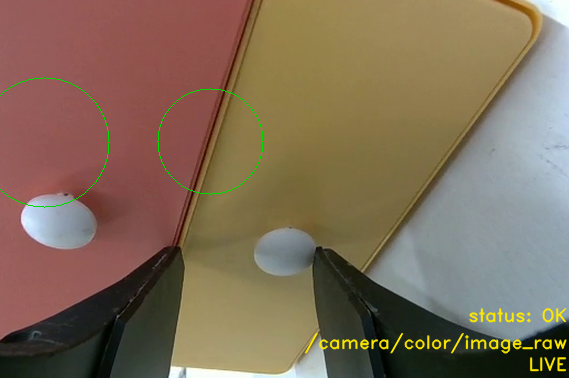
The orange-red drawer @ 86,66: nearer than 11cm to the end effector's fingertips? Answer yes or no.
Yes

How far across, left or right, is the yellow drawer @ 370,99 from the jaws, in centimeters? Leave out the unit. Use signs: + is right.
3.2

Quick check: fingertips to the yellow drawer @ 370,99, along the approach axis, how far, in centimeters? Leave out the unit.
1.0

